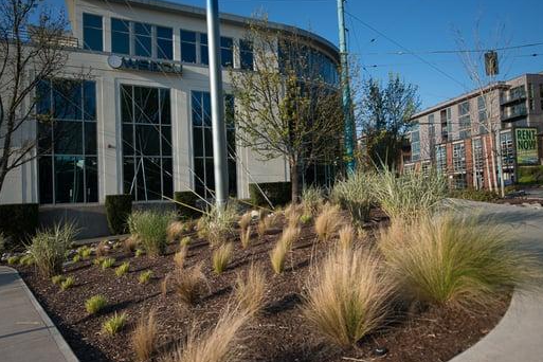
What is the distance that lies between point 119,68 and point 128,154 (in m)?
4.10

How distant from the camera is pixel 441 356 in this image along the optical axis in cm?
328

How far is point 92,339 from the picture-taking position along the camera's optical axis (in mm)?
4654

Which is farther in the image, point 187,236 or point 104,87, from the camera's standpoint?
point 104,87

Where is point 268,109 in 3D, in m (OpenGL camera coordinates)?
(-0.10, 2.13, -12.93)

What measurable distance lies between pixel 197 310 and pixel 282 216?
6514mm

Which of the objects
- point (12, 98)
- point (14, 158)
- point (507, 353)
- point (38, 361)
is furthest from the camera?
point (14, 158)

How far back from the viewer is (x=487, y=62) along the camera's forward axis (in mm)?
17395

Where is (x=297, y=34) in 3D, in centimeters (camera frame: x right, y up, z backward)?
(97, 538, -1603)

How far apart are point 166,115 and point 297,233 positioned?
16.0 metres

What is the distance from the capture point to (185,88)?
22.4 m

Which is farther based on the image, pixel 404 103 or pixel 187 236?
pixel 404 103

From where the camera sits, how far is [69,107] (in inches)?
770

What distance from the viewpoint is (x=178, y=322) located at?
182 inches

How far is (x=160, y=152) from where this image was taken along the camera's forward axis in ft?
71.1

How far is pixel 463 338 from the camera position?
353 cm

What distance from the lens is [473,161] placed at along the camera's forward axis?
28.0m

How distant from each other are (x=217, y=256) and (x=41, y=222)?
14.7 meters

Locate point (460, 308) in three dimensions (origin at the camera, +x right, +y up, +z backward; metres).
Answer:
(1.74, -1.17, -3.98)

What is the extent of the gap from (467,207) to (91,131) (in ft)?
57.0

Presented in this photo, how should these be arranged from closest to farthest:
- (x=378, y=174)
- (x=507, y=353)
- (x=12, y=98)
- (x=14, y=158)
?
(x=507, y=353) → (x=378, y=174) → (x=12, y=98) → (x=14, y=158)

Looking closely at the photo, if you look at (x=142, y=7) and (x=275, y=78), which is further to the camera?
(x=142, y=7)

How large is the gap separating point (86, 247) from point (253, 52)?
7911 millimetres
